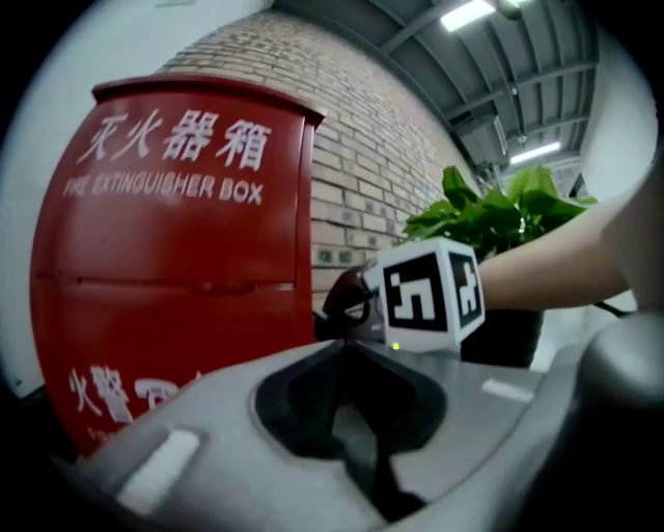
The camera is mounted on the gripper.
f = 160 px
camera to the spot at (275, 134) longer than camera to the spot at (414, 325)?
yes

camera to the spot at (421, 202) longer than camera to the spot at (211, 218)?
yes

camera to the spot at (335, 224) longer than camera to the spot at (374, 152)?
no

